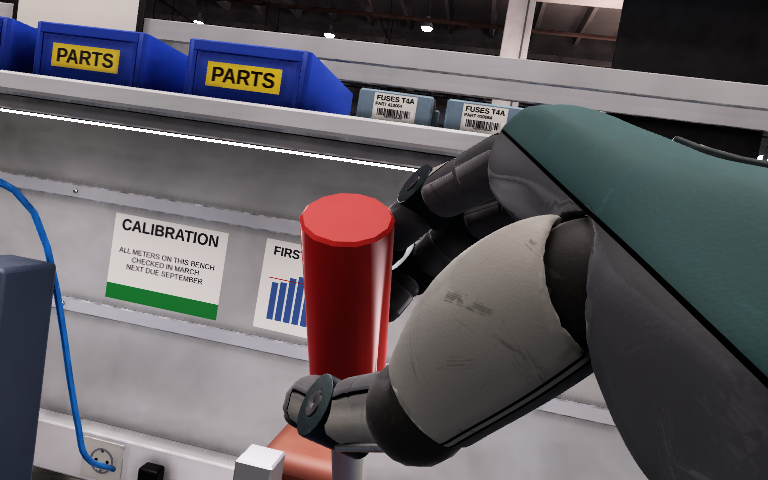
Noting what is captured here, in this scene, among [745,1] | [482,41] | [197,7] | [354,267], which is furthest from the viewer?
[197,7]

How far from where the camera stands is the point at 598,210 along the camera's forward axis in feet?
0.267

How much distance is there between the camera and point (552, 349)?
8.3 centimetres

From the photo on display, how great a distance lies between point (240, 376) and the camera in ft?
2.638

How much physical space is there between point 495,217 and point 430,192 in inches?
0.89

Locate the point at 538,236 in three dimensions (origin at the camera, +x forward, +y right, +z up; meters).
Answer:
(0.086, 0.025, 0.001)

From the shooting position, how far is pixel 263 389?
799mm

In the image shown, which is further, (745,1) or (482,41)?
(482,41)

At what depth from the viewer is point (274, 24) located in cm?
1747.0

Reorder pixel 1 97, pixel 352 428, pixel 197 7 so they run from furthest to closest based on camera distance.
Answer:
pixel 197 7 > pixel 1 97 > pixel 352 428

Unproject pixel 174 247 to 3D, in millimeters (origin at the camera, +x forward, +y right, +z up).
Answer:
(813, -321, -12)

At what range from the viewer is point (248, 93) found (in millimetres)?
521

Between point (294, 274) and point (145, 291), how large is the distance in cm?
24.4

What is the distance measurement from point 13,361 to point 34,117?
0.429 metres

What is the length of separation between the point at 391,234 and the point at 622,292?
3.56 inches

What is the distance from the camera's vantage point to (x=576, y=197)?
8.9 centimetres

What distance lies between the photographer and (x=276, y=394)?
2.609 ft

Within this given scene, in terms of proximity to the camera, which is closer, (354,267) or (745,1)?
(354,267)

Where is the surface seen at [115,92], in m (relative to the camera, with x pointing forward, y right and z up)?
(0.512, -0.260, 0.143)

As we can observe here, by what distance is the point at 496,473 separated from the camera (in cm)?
74.5

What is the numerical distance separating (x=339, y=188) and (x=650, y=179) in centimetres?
70.0

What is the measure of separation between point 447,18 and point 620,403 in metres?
16.598

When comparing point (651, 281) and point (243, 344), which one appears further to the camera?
point (243, 344)
